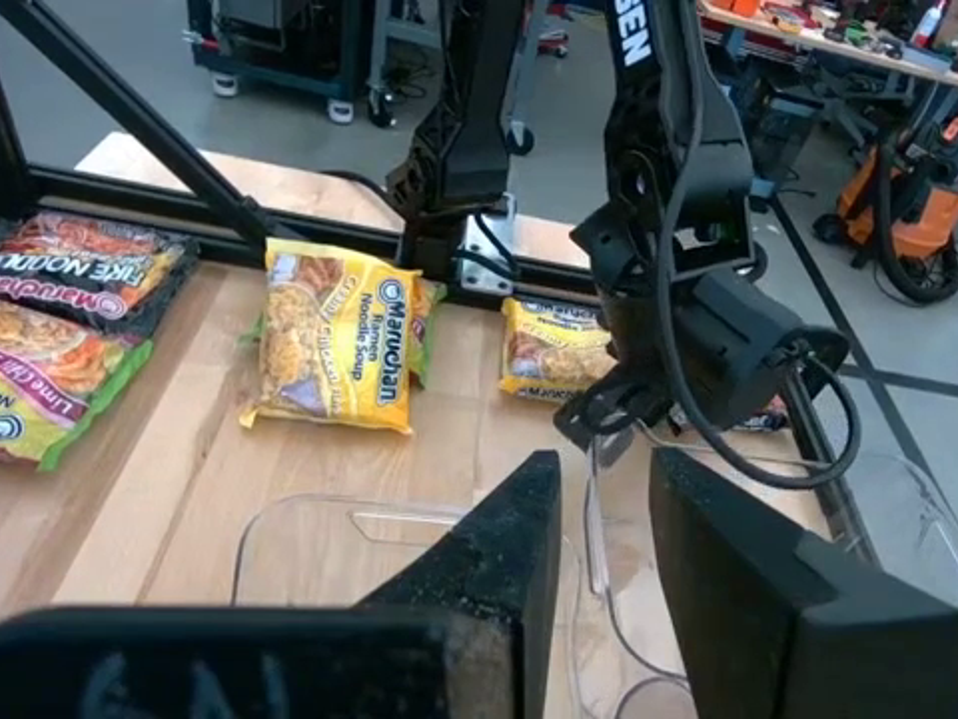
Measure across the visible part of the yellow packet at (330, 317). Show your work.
Physical span ≈ 13.5 cm
Edge pixels: (325, 420), (334, 248)
Span in the image = √((334 − 325)² + (420 − 248)²) = 172 px
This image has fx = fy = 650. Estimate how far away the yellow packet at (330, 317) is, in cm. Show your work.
Distance from the camera = focal length × physical span / span in the image = 650 × 13.5 / 172 = 51.0 cm
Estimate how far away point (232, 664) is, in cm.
3.5
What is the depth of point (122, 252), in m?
0.52
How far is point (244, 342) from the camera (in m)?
0.52
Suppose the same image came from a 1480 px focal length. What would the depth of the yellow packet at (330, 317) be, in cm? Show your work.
Distance from the camera = focal length × physical span / span in the image = 1480 × 13.5 / 172 = 116.2 cm
